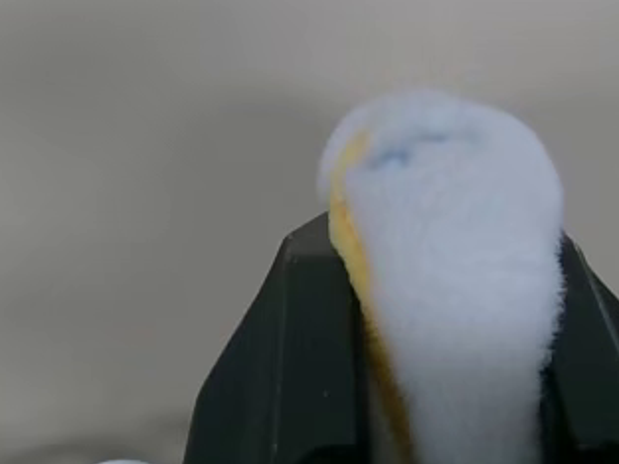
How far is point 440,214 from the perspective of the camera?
6.8cm

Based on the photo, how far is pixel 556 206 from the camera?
0.073 metres

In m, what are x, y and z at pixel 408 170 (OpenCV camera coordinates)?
(0.009, -0.006, 0.071)

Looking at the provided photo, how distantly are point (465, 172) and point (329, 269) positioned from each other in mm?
15

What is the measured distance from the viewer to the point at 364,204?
0.071 metres

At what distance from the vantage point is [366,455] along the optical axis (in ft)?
0.203

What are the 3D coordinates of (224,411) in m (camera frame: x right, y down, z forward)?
(-0.007, 0.014, 0.062)

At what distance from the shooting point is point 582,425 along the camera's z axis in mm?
58

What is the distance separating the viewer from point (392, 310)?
0.219 ft

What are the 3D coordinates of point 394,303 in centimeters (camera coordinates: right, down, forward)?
(0.7, 0.6, 6.7)

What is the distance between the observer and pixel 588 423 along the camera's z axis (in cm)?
5.8

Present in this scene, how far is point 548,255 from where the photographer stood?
0.226ft

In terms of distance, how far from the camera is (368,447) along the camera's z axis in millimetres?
63
